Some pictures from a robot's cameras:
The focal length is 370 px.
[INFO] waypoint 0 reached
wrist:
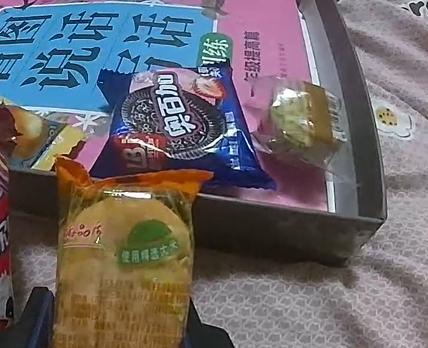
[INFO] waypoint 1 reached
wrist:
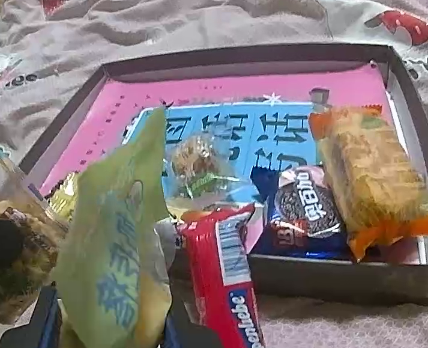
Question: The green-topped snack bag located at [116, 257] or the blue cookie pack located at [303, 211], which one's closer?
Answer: the green-topped snack bag

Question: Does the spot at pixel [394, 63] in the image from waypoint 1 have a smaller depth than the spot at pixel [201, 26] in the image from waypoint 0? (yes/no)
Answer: no

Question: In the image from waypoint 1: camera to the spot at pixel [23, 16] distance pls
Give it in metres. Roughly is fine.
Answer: 0.65 metres

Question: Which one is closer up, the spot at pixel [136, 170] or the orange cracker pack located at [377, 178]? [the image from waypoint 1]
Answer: the spot at pixel [136, 170]

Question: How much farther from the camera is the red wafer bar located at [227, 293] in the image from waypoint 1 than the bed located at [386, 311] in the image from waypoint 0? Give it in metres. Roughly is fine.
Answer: 0.02 metres

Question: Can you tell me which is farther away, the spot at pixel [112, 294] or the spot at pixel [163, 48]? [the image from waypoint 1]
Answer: the spot at pixel [163, 48]

